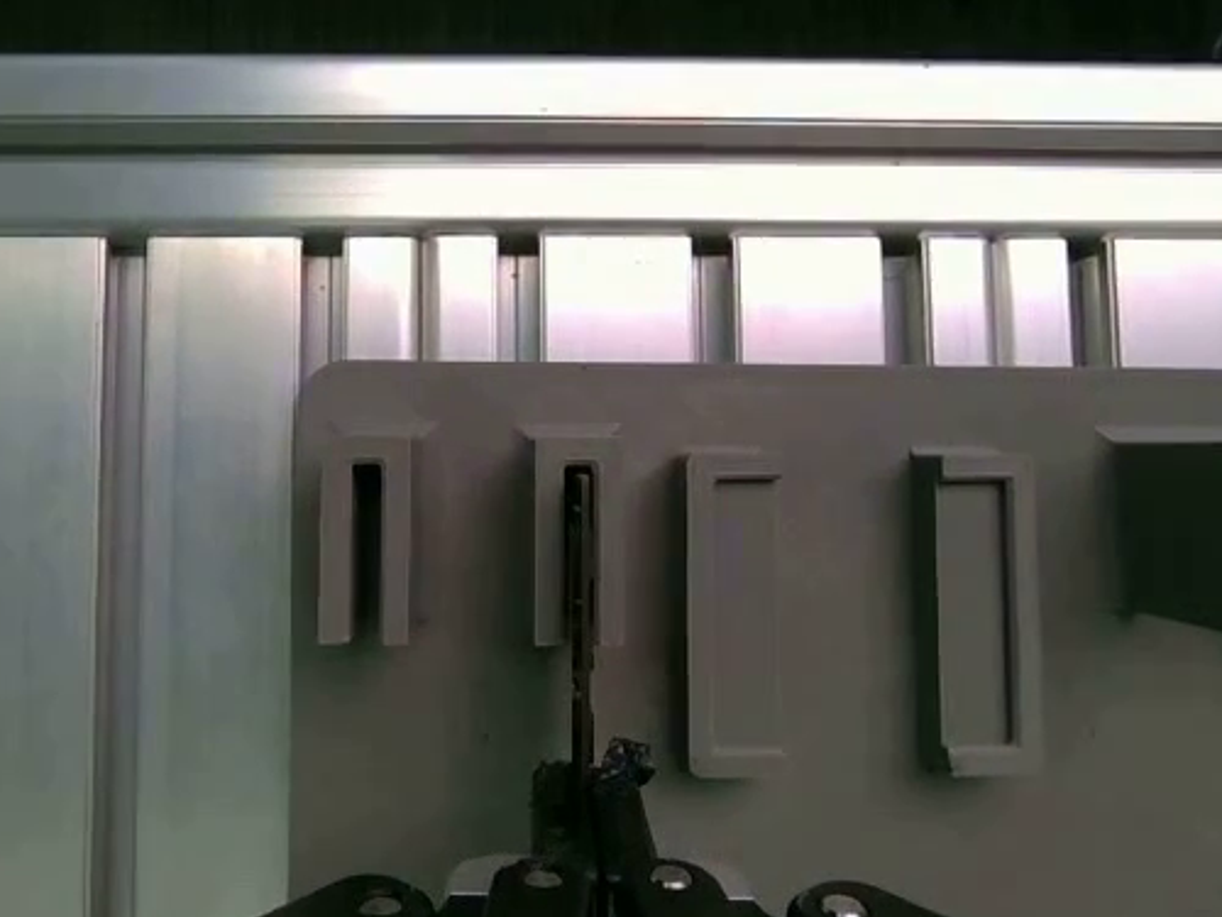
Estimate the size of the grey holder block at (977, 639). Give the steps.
Actual span ~ 5.9 cm
Opposite edges: (971, 451), (983, 776)
Span in pixels = sqrt((983 - 971)**2 + (776 - 451)**2) = 325 px
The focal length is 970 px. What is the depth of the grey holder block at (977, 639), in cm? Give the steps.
Depth = focal length * actual span / span in pixels = 970 * 5.9 / 325 = 17.6 cm
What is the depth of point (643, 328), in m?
0.195
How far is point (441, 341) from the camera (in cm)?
19.3
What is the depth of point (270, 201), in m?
0.194
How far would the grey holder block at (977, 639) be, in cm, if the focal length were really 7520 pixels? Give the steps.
Depth = focal length * actual span / span in pixels = 7520 * 5.9 / 325 = 136.5 cm
